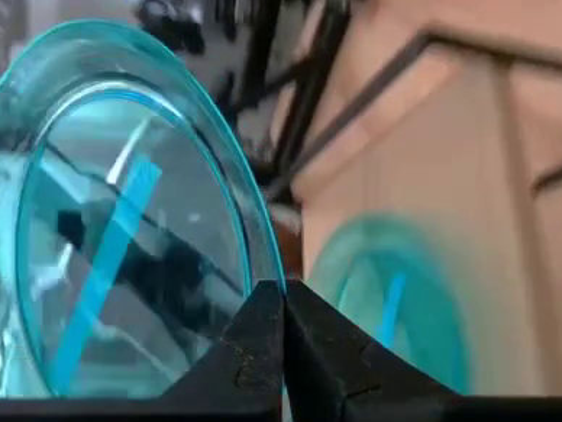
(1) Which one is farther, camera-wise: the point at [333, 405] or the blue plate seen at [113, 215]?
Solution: the blue plate seen at [113, 215]
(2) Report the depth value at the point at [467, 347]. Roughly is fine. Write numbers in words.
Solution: twenty centimetres
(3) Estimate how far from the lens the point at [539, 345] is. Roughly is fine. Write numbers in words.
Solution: seventeen centimetres
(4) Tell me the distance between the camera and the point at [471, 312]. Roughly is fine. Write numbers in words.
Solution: twenty centimetres
